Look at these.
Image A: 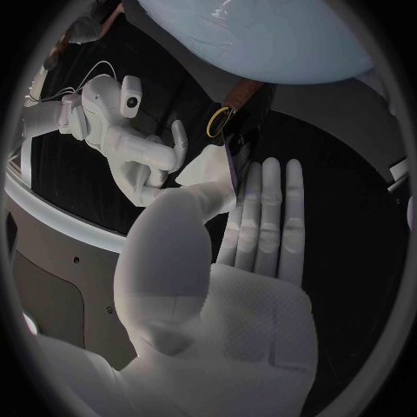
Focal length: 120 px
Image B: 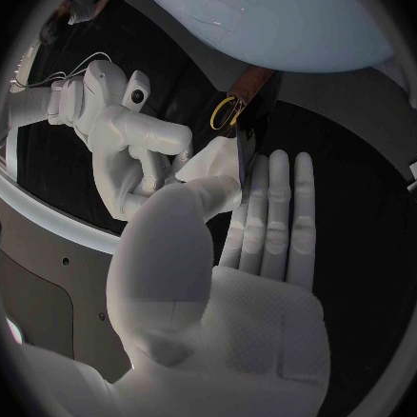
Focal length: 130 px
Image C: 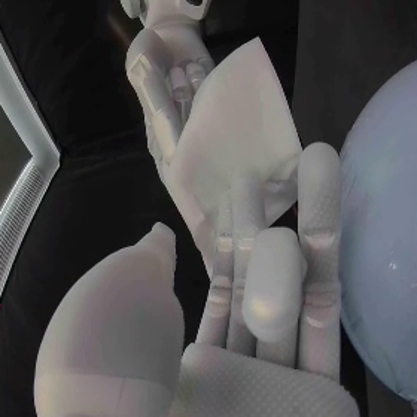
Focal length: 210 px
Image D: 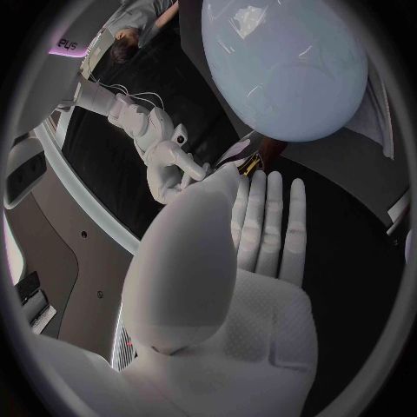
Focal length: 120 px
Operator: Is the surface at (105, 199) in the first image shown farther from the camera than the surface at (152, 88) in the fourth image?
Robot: Yes
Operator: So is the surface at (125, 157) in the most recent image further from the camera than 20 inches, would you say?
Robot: Yes
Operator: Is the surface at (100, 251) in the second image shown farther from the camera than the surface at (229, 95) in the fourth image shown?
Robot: Yes
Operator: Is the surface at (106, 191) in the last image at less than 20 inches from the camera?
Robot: No
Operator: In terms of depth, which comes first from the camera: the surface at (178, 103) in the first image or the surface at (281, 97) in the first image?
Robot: The surface at (281, 97) in the first image
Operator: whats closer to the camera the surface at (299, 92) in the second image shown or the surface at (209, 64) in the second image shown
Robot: The surface at (299, 92) in the second image shown
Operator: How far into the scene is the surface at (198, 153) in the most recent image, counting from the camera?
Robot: Approx. 44.6 inches
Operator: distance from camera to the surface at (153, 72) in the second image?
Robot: Approx. 27.7 inches
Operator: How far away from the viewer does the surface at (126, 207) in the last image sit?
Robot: Approx. 47.6 inches
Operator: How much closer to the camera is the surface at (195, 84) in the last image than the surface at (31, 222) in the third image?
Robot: 8.9 inches
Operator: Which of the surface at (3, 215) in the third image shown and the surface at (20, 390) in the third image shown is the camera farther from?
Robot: The surface at (3, 215) in the third image shown
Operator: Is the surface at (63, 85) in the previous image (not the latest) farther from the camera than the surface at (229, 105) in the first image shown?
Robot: Yes
